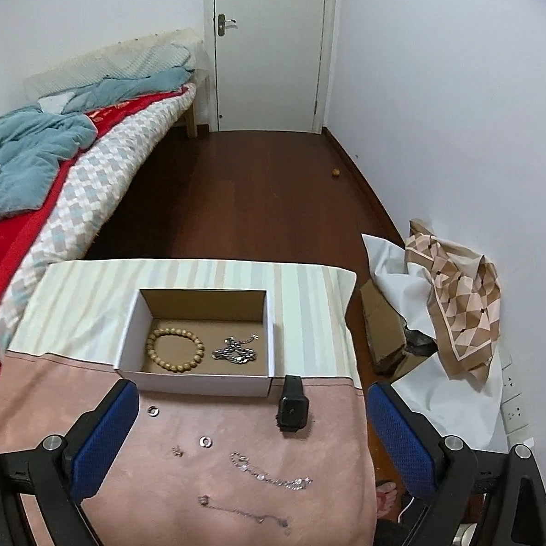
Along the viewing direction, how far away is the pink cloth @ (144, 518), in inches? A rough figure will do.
10
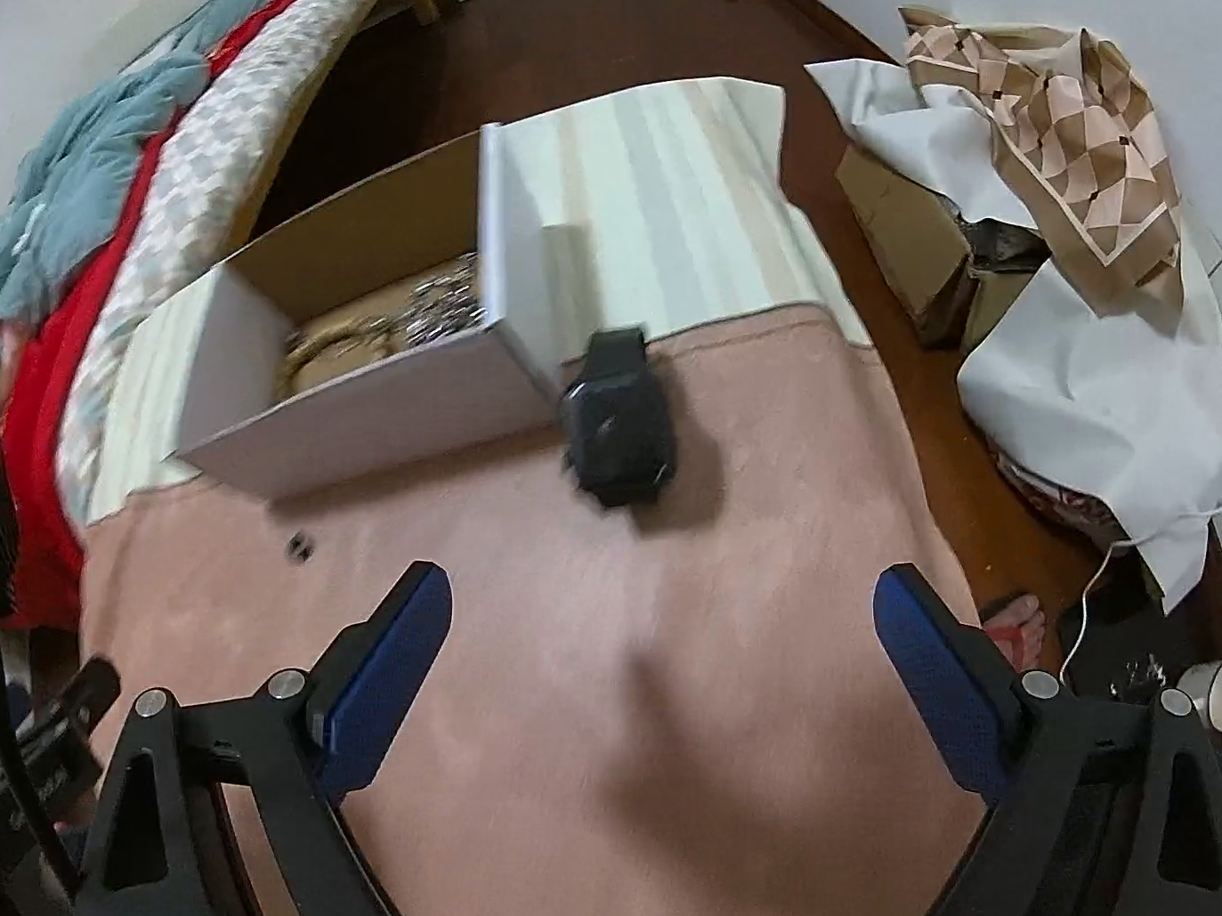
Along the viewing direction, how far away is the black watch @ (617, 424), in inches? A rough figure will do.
7
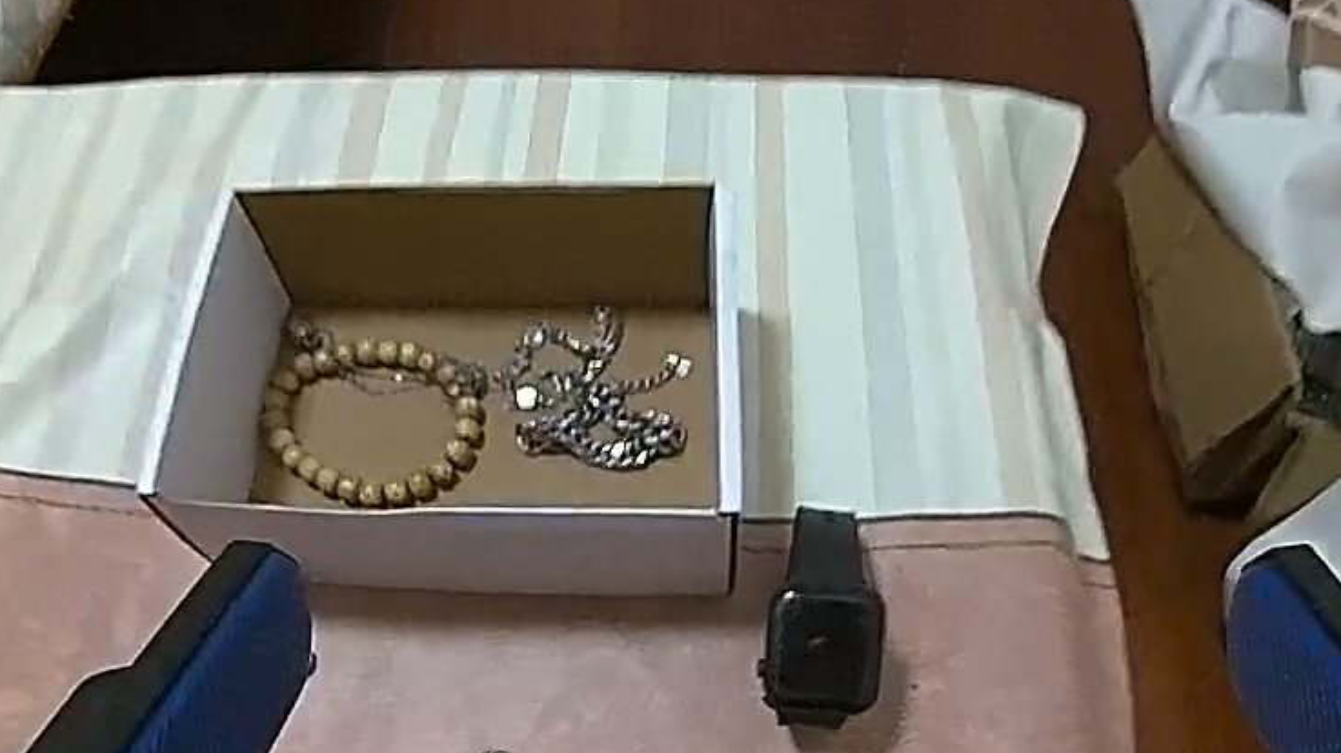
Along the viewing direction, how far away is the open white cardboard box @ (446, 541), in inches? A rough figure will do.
12
